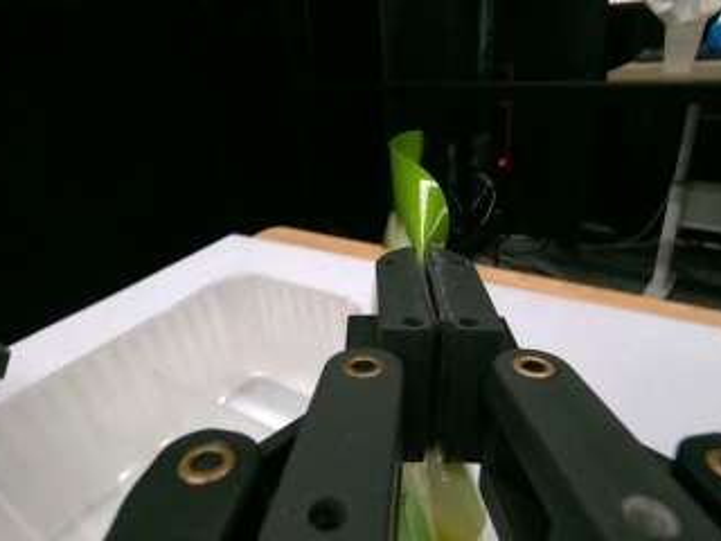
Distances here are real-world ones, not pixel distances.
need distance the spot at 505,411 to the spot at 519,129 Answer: 78 in
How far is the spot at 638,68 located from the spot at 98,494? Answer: 51 in
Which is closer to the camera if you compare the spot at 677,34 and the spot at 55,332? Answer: the spot at 55,332
